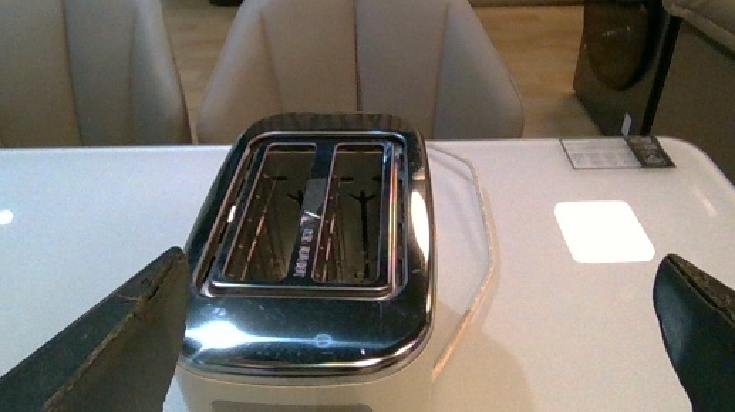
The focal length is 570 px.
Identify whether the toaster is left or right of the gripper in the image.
left
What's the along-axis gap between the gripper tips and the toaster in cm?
roughly 10.4cm
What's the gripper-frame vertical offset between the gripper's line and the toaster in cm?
16.4cm down
